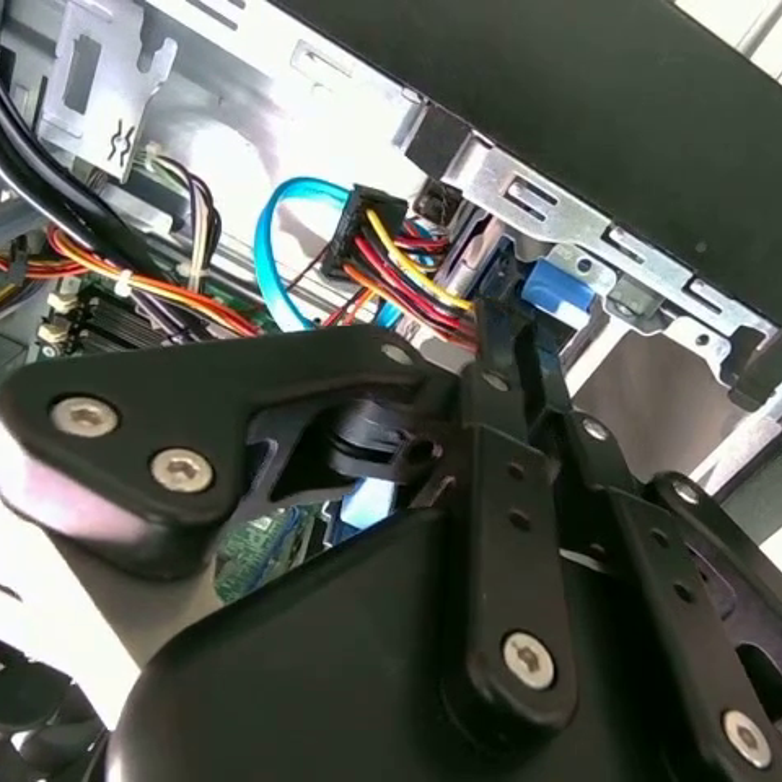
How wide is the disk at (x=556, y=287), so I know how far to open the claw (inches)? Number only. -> 0.4
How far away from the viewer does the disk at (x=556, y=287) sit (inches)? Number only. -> 6.0
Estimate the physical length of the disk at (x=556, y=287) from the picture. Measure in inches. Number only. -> 0.7
